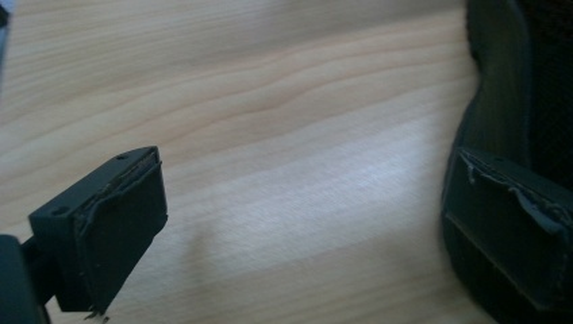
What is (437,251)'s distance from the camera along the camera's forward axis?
0.112 m

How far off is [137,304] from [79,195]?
5.9cm

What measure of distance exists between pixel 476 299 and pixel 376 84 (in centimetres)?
10.2

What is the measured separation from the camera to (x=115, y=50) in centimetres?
15.6

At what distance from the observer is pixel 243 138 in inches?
5.24

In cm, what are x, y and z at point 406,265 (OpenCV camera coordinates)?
(4.5, 3.9, 11.0)

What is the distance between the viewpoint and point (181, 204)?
11.8cm

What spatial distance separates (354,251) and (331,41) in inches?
4.48

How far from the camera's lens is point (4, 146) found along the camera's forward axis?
12.8 centimetres

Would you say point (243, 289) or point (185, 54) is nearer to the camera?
point (243, 289)

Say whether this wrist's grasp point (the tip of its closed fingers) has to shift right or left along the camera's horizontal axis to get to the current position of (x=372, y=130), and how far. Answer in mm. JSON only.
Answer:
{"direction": "right", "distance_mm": 30}

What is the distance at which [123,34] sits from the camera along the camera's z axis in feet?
0.530

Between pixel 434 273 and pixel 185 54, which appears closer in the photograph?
pixel 434 273

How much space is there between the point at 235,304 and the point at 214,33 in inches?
5.46

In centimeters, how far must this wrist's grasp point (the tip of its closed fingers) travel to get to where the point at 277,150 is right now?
2.5

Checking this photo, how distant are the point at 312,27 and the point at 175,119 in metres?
0.093

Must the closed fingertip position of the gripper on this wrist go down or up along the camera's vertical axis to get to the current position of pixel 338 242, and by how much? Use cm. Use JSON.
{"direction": "down", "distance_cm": 2.9}

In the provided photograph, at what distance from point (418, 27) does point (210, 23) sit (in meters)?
0.120

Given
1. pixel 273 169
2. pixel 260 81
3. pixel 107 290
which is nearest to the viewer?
pixel 107 290

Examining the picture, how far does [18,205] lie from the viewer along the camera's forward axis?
0.382ft

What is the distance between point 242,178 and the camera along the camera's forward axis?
12.4 centimetres

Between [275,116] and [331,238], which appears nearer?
[331,238]

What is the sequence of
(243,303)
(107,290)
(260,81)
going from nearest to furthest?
(107,290)
(243,303)
(260,81)

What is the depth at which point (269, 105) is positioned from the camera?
0.464ft

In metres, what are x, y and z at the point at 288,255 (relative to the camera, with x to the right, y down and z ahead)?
(0.001, 0.035, 0.110)

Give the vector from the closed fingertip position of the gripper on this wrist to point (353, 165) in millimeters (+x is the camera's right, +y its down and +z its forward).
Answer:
(19, -1, 17)

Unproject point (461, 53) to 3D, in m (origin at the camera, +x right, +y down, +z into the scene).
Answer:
(0.096, -0.060, 0.161)
